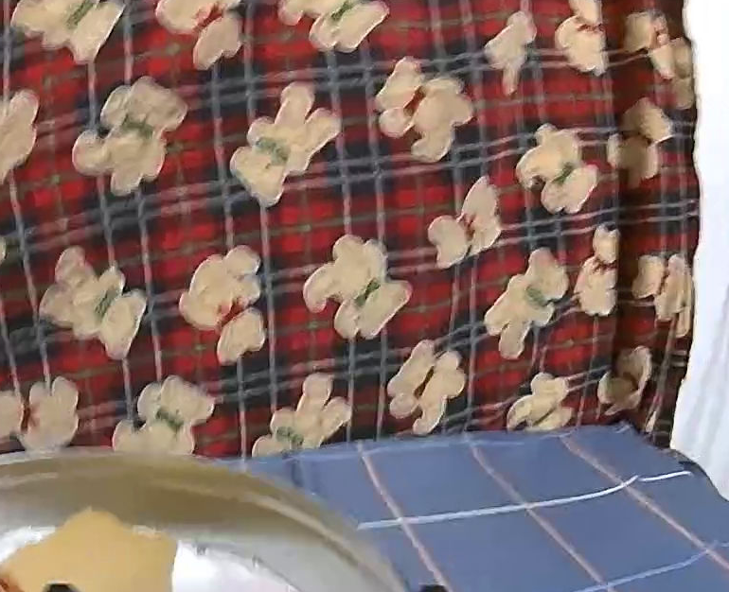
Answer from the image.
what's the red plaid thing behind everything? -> it's a piece of fabric printed with teddy bears.
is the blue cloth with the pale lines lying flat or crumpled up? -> it's lying mostly flat.
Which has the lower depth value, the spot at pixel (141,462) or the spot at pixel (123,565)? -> The spot at pixel (123,565).
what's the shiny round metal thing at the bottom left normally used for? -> holding or serving food
